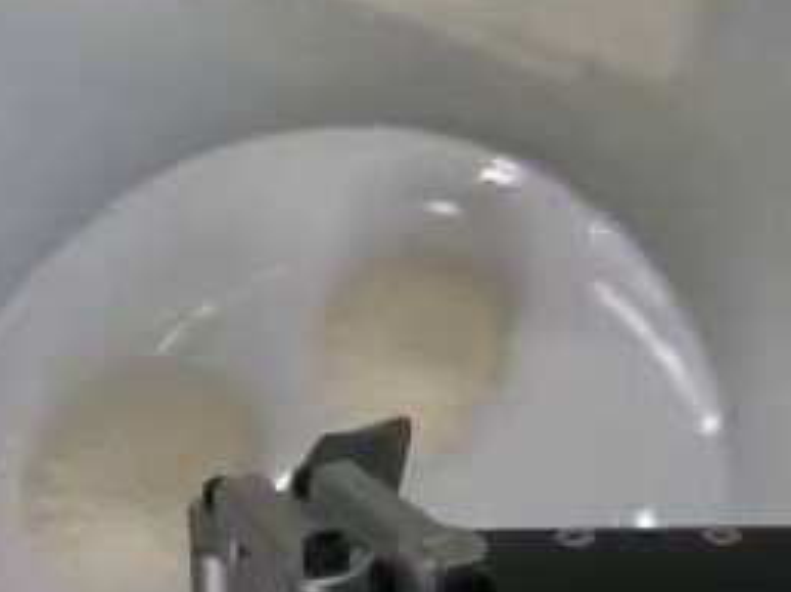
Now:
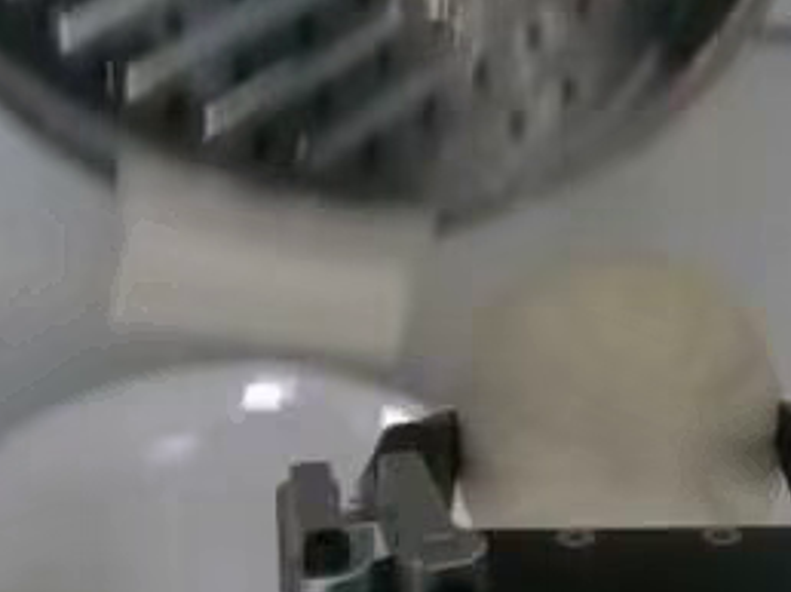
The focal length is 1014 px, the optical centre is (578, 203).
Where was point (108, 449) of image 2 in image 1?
[264, 202]
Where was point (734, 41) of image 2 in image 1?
out of view
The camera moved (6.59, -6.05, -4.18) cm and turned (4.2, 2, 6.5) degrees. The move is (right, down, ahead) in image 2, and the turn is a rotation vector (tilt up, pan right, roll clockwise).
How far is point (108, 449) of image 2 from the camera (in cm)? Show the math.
Same point in image 1: (264, 202)
Lens distortion: small
With the camera's turn undone = (264, 202) rotated by (-4.2, -2, -6.5) degrees = (230, 315)
Shift in y = 315 - 449 = -134 px
Pixels from centre = 315 - 203 = 112 px
Depth = (focal length × move down - pixels from centre × move ahead) / shift = (1014 × (-6.05) - 112 × (-4.18)) / (-134) = (-6134.7 - (-468.16)) / (-134) = -5666.54 / (-134) = 42.3 cm
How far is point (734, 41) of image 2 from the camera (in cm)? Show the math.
Same point in image 1: out of view, so can't triangulate
Depth ≈ 32.0 cm
